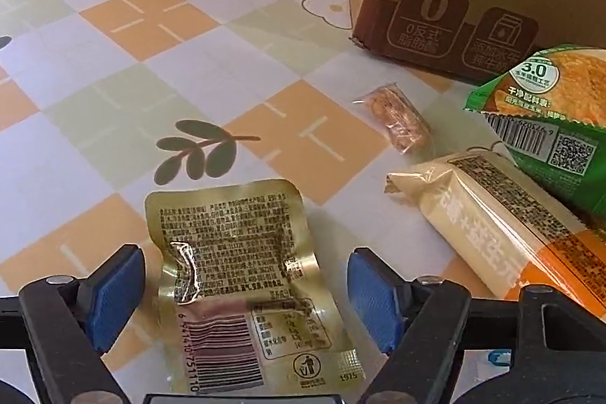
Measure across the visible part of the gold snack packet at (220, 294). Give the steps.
Physical span ≈ 5.2 cm
Endpoints: (159, 302), (324, 282)
Apparent span = √((324 − 159)² + (302 − 282)²) = 166 px
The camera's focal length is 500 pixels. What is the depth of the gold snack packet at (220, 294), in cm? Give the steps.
Distance = focal length × physical span / apparent span = 500 × 5.2 / 166 = 15.7 cm
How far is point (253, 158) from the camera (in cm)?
20.5
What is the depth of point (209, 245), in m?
0.156
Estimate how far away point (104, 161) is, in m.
0.192
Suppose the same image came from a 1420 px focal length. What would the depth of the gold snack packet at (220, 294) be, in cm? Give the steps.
Distance = focal length × physical span / apparent span = 1420 × 5.2 / 166 = 44.5 cm
